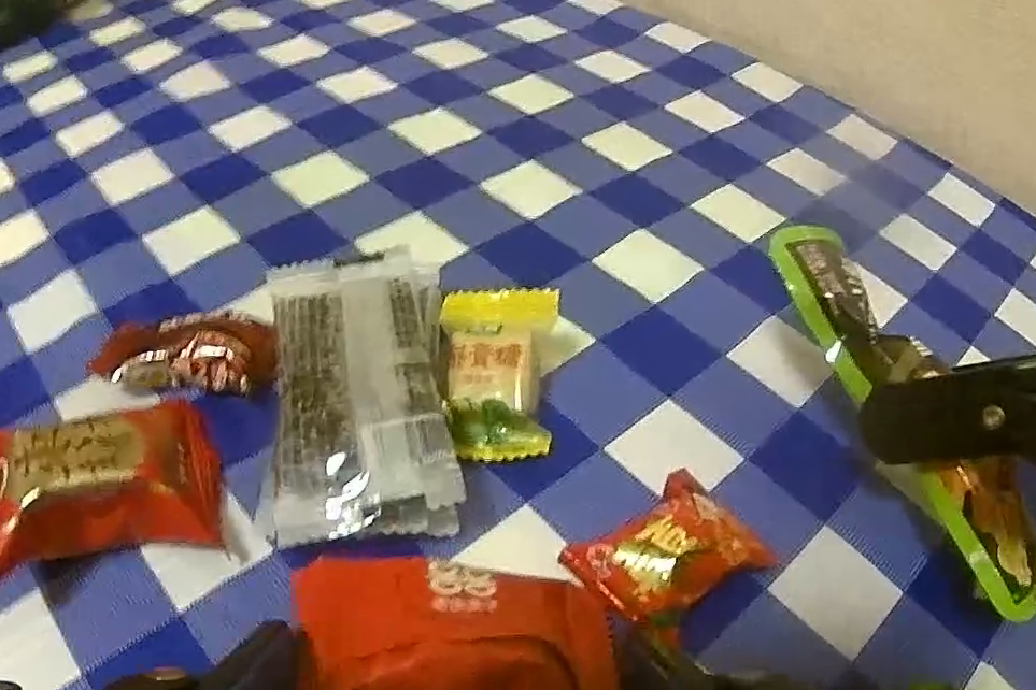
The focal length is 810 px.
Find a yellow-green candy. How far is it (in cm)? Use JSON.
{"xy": [494, 370], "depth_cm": 20.3}
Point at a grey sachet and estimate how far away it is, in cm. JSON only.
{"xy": [357, 397], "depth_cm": 18.8}
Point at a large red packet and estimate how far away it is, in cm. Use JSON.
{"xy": [459, 660], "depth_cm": 14.4}
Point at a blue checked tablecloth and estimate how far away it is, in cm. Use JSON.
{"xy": [373, 85], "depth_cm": 33.4}
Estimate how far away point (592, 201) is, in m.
0.279
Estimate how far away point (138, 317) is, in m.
0.237
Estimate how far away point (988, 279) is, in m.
0.263
